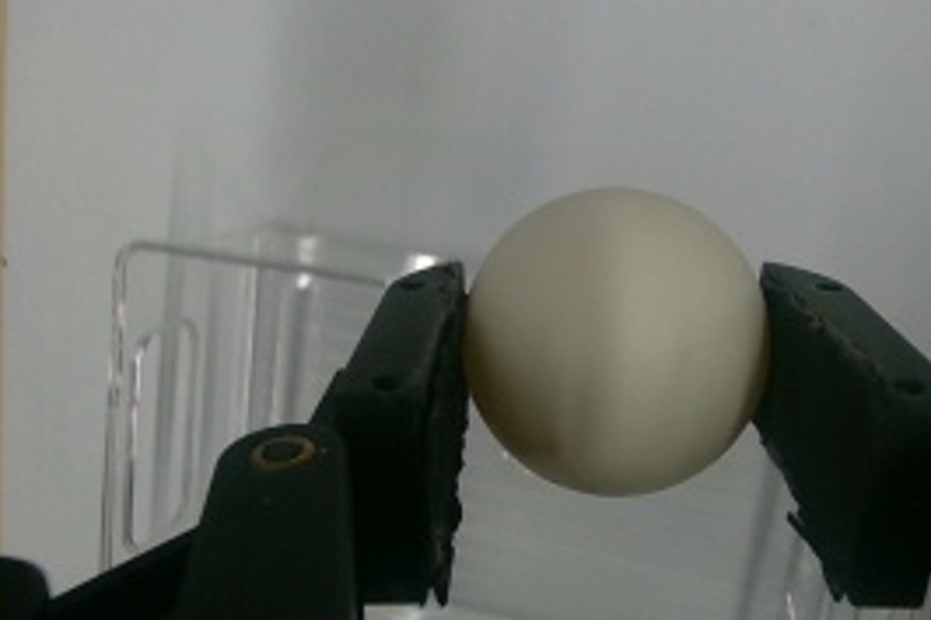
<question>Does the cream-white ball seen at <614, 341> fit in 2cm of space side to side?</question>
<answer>Nope</answer>
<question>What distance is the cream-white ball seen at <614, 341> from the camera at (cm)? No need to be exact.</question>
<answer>8cm</answer>
